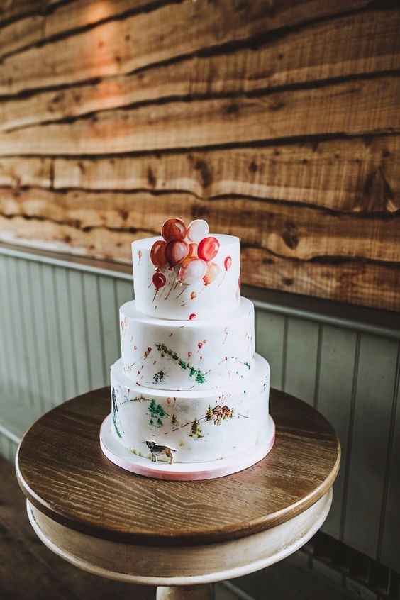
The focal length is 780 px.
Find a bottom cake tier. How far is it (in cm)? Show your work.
Location: (193, 420)
Opposite edges: (110, 420), (269, 418)
Size in pixels = √((269 - 110)² + (420 - 418)²) = 159 px
Real size ≈ 27.3 cm
Distance from the camera = focal length · real size / size in pixels = 780 · 27.3 / 159 = 133.9 cm
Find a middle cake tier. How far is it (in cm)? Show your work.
Location: (186, 349)
Opposite edges: (121, 350), (253, 347)
Size in pixels = √((253 - 121)² + (350 - 347)²) = 132 px
Real size ≈ 22.6 cm
Distance from the camera = focal length · real size / size in pixels = 780 · 22.6 / 132 = 133.5 cm
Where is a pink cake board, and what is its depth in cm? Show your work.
Location: (178, 468)
Opposite edges: (103, 452), (266, 455)
Size in pixels = √((266 - 103)² + (455 - 452)²) = 163 px
Real size ≈ 27.9 cm
Distance from the camera = focal length · real size / size in pixels = 780 · 27.9 / 163 = 133.5 cm
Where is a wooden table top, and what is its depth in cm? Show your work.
Location: (167, 503)
Opposite edges: (20, 481), (335, 475)
Size in pixels = √((335 - 20)² + (481 - 475)²) = 315 px
Real size ≈ 52.3 cm
Distance from the camera = focal length · real size / size in pixels = 780 · 52.3 / 315 = 129.5 cm
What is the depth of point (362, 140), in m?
1.585
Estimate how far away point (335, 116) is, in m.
1.618
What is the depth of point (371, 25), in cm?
152.8
